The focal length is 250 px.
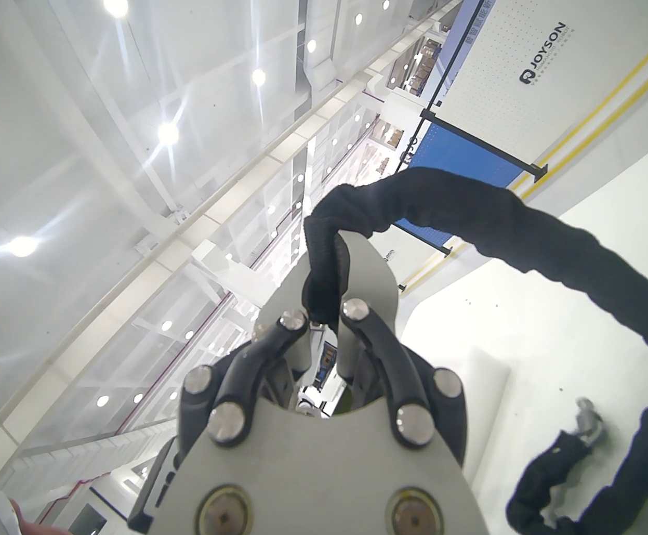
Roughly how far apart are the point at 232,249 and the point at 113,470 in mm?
4966

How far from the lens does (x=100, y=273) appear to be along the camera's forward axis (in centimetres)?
362.0

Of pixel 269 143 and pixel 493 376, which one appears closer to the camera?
pixel 493 376

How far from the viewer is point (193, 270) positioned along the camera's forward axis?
4634 millimetres

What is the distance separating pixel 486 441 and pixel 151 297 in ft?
15.049

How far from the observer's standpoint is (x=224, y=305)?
577.4 centimetres

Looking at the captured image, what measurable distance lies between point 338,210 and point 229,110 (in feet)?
16.336

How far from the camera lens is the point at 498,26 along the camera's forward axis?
1.538m

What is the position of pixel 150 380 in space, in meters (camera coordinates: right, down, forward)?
(-3.617, 2.373, 5.136)

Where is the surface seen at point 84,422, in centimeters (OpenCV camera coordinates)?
(-421.6, 274.9, 413.3)

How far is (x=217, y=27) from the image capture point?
10.330ft

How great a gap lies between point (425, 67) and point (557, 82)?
590.1 cm

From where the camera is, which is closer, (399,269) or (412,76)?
(399,269)

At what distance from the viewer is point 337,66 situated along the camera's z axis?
5.124 metres

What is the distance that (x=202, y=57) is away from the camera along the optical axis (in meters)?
3.244

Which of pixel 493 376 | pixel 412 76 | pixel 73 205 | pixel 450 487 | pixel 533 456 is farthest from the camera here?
pixel 412 76

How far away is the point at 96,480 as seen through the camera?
441.1 cm

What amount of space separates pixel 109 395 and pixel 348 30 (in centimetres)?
844.4

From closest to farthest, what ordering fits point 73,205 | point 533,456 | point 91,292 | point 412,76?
point 533,456 < point 73,205 < point 91,292 < point 412,76

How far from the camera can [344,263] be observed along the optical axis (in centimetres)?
10.8

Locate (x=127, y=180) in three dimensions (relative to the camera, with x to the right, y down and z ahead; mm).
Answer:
(-2740, -1207, 3307)

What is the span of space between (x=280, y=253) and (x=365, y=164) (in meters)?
3.166

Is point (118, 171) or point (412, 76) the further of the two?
point (412, 76)
